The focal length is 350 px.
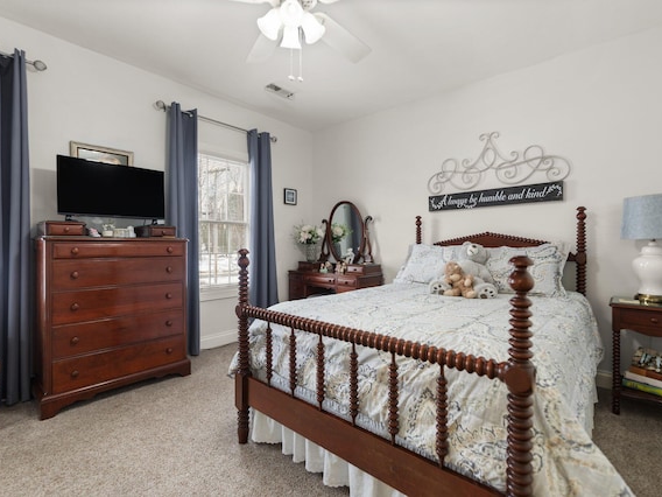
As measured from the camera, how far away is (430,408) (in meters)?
1.25

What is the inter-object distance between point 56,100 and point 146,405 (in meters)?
2.44

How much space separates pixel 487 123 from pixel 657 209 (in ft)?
5.29

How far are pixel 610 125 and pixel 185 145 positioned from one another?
375 centimetres

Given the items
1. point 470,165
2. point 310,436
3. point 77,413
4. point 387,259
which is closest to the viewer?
point 310,436

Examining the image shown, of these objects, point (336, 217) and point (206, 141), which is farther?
point (336, 217)

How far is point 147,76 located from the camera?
329cm

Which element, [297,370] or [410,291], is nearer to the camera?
[297,370]

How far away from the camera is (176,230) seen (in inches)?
130

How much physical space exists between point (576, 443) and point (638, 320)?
5.84 feet

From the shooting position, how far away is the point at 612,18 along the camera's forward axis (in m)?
2.41

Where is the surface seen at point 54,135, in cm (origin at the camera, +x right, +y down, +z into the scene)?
(-216, -88, 277)

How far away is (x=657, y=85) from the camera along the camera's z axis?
8.16ft

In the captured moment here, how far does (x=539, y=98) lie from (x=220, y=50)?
9.11 ft

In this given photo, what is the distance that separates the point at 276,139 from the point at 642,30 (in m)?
3.60

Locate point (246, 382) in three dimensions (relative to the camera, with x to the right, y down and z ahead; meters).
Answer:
(-0.48, 0.76, 1.99)

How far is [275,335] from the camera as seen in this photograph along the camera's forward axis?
6.22 feet

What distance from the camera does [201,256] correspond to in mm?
3816

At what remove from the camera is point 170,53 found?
2.98 m

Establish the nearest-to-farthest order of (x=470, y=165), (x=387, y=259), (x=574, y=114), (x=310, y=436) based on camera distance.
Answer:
(x=310, y=436), (x=574, y=114), (x=470, y=165), (x=387, y=259)

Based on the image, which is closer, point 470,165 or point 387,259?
point 470,165

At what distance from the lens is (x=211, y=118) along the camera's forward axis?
3776 millimetres

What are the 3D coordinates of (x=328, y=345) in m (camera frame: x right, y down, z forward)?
(-0.01, 0.46, 1.63)
